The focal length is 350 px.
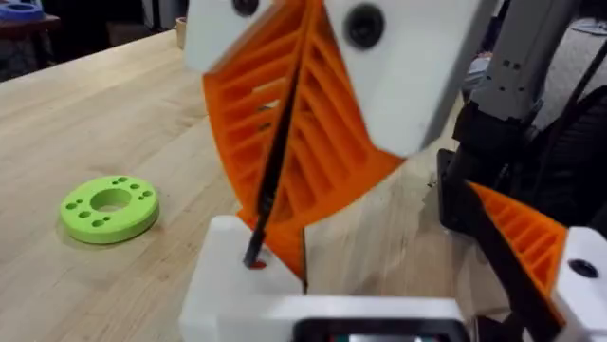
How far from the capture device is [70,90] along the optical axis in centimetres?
58.0

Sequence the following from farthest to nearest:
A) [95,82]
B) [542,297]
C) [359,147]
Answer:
[95,82] > [542,297] > [359,147]

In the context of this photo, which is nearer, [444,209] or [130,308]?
[130,308]

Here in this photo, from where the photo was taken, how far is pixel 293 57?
0.119m

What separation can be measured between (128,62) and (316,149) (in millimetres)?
737

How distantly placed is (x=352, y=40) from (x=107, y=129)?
49.9cm

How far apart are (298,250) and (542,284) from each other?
0.119 meters

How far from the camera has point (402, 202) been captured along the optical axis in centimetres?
47.1

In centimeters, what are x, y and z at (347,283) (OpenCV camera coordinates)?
(4.7, 10.8, 34.3)

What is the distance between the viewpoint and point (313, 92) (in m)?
0.116

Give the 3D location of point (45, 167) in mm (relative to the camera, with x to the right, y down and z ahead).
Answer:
(-306, -8, 413)

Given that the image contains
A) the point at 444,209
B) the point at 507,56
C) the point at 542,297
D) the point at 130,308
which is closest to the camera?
the point at 542,297

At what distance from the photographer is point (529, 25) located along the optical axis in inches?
15.21

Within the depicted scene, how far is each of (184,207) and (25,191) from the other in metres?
0.170

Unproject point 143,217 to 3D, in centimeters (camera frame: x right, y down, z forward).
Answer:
(-15.6, 4.2, 34.4)

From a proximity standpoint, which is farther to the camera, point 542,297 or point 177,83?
point 177,83

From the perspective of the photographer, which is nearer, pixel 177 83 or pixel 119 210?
pixel 119 210

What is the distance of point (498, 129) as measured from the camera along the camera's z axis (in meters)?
0.446

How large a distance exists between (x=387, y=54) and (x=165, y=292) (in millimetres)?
287

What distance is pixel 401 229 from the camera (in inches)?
16.68

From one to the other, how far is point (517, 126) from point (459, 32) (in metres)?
0.427

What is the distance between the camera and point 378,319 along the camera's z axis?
0.261 feet

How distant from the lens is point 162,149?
0.480 m
